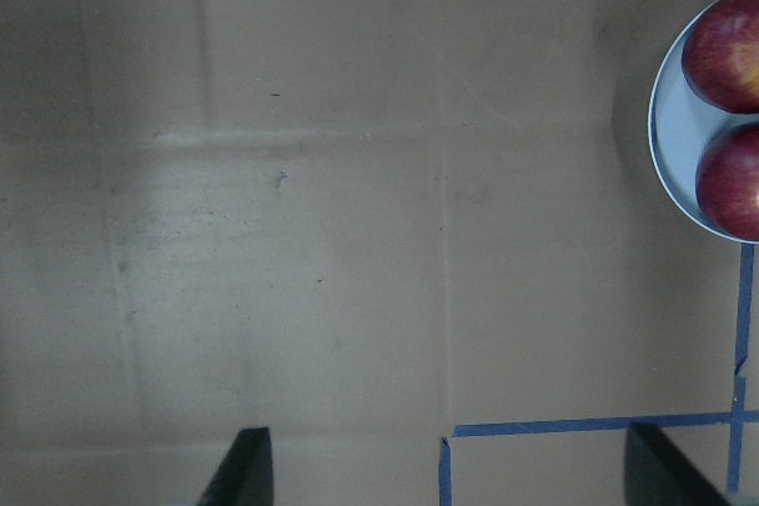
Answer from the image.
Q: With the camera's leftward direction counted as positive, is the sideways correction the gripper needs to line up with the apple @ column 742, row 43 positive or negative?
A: Negative
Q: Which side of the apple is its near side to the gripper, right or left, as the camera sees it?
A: Left
